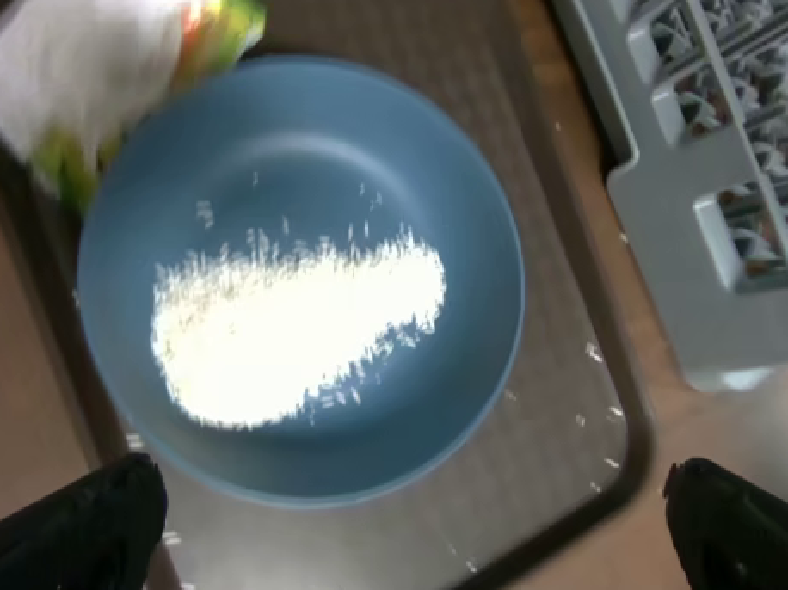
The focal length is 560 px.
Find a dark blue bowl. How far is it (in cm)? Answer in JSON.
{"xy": [301, 122], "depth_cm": 28.3}
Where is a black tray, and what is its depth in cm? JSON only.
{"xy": [546, 470], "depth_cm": 34.0}
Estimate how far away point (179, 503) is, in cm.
26.2
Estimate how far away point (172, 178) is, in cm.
25.7
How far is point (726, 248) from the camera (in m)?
0.34
